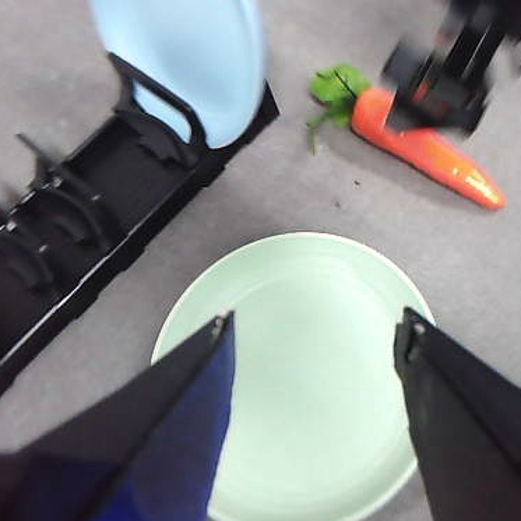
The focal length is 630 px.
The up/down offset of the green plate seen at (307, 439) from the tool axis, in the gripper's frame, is 221 mm down.
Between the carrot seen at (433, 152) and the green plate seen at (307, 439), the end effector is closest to the green plate.
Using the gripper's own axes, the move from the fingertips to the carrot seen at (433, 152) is 88 mm right, 61 mm down and 348 mm forward.
